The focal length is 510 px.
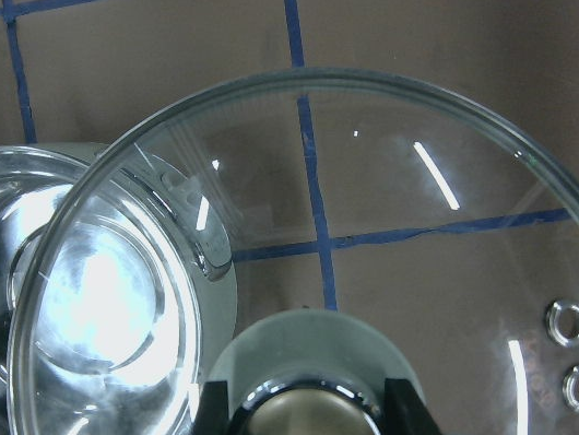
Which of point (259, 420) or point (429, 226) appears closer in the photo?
point (259, 420)

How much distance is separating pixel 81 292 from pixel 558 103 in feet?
1.316

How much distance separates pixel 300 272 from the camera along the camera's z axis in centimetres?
43.9

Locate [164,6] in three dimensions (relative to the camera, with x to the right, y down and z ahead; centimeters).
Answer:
(-10.5, -17.7, 42.4)

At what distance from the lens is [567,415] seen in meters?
0.436

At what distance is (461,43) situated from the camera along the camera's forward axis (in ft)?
1.358

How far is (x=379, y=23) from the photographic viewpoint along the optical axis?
41.6cm

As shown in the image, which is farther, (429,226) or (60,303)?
(429,226)

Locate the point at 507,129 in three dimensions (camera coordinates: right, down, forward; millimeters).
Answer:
(86, -35, 206)

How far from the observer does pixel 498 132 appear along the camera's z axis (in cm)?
20.7

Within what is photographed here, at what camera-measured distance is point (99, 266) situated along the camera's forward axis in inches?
14.67

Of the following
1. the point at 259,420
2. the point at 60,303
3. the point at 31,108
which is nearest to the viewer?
the point at 259,420

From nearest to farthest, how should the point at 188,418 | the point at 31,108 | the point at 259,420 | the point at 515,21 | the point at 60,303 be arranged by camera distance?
the point at 259,420, the point at 188,418, the point at 60,303, the point at 515,21, the point at 31,108

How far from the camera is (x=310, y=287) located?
0.439m

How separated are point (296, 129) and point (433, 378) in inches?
9.57

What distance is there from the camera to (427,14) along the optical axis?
1.355 feet

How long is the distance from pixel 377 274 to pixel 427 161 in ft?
0.338

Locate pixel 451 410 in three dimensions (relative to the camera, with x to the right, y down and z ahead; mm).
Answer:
(140, 167, 442)

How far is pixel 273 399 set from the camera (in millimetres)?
136

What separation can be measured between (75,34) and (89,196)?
10.88 inches

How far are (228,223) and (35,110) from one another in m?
0.198

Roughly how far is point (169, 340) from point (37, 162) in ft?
0.497
